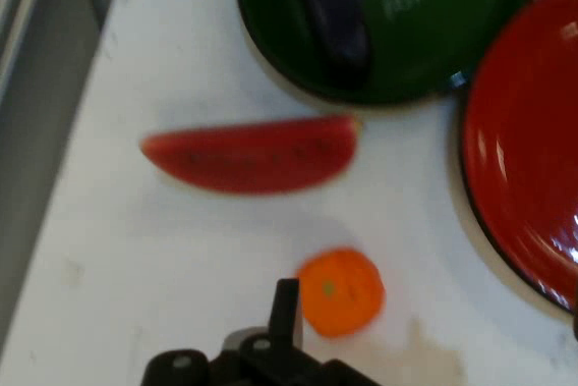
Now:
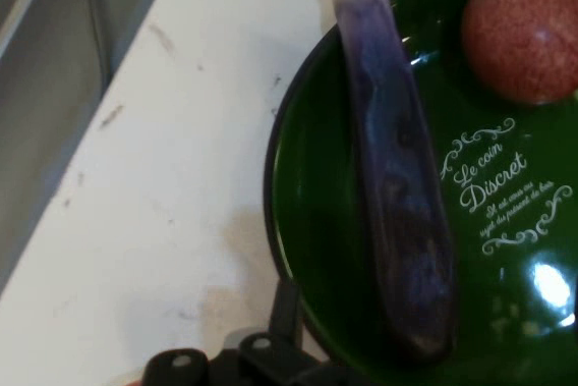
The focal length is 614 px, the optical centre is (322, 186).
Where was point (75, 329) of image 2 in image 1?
[130, 132]
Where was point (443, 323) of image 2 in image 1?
[363, 44]
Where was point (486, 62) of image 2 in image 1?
out of view
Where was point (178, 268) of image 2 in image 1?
[192, 78]
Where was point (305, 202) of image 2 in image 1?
[268, 10]
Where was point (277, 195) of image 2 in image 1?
[248, 3]
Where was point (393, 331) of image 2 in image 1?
[334, 57]
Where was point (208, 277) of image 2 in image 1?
[213, 79]
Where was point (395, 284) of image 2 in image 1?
[329, 26]
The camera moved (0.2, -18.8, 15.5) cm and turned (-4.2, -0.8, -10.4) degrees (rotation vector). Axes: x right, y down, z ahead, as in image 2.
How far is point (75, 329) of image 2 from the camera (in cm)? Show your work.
In image 1: (130, 132)
Lens distortion: small
With the camera's turn undone = (130, 132) rotated by (4.2, 0.8, 10.4) degrees = (154, 53)
Disparity in y = 53 - 329 = -276 px
Pixels from centre = 53 - 186 = -133 px
Depth = (focal length · move down - pixels from centre · move ahead) / disparity = (614 · (-18.8) - (-133) · 15.5) / (-276) = (-11543.2 - (-2061.5)) / (-276) = -9481.7 / (-276) = 34.4 cm
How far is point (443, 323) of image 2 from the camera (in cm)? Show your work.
In image 1: (363, 44)
Lens distortion: small
With the camera's turn undone = (363, 44) rotated by (4.2, 0.8, 10.4) degrees = (402, 7)
Disparity in y = 7 - 323 = -316 px
Pixels from centre = 7 - 186 = -179 px
Depth = (focal length · move down - pixels from centre · move ahead) / disparity = (614 · (-18.8) - (-179) · 15.5) / (-316) = (-11543.2 - (-2774.5)) / (-316) = -8768.7 / (-316) = 27.7 cm
